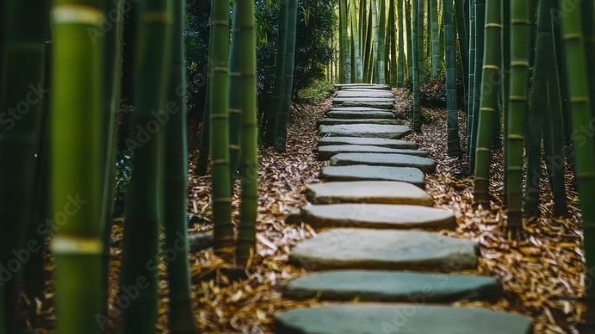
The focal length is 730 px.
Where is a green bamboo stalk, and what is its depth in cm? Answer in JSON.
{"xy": [551, 64], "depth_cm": 292.4}
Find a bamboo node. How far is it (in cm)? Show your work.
Pixel: (76, 245)
Opposite edges: (50, 244), (102, 247)
Span in the image = √((102 − 50)² + (247 − 244)²) = 52 px
True span ≈ 9.2 cm
Depth = focal length × true span / span in the image = 730 × 9.2 / 52 = 129.2 cm
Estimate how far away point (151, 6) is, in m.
1.48
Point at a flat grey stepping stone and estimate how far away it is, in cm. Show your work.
Pixel: (392, 286)
Opposite edges: (285, 286), (500, 289)
Span in the image = √((500 − 285)² + (289 − 286)²) = 215 px
True span ≈ 70.0 cm
Depth = focal length × true span / span in the image = 730 × 70.0 / 215 = 237.7 cm
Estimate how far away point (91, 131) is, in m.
1.27
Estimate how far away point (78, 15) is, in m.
1.26
